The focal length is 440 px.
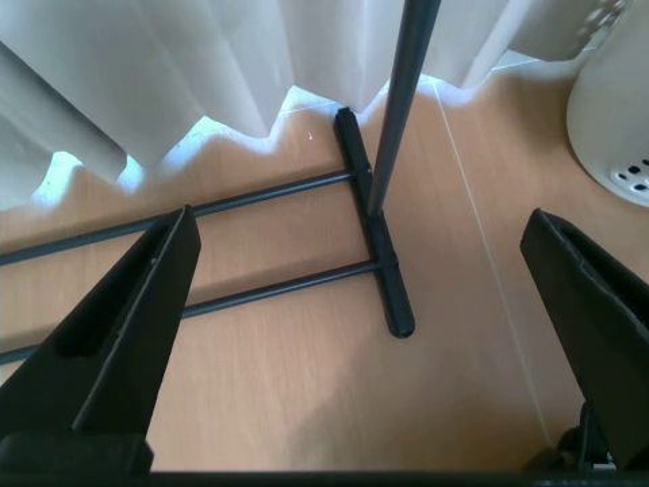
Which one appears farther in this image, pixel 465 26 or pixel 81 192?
pixel 81 192

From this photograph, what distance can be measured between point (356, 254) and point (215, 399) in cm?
32.3

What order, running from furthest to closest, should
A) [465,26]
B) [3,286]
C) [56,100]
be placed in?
[3,286] → [465,26] → [56,100]

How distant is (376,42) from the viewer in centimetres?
61.9

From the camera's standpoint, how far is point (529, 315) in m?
0.712

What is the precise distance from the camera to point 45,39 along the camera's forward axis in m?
0.465

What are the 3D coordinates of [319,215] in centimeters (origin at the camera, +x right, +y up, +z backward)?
(-0.8, 4.9, -76.6)

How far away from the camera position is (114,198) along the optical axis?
790 mm

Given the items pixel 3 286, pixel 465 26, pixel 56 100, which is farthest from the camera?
pixel 3 286

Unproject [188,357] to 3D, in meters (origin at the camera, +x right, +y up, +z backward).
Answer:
(-0.219, -0.184, -0.714)

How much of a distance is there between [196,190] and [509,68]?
2.044 feet

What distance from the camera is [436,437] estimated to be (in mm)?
671

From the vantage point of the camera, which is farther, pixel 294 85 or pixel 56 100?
pixel 294 85

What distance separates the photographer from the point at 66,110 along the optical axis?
576 mm

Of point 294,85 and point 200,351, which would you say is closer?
point 200,351

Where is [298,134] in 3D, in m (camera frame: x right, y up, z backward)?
(-0.048, 0.199, -0.808)

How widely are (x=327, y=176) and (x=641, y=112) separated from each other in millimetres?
462

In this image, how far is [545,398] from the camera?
67.9 cm

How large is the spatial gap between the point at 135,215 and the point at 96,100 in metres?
0.254

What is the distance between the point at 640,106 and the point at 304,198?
507 millimetres

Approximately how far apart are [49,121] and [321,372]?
524 mm

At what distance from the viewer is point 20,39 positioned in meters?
0.447

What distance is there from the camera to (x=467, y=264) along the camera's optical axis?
0.737 metres
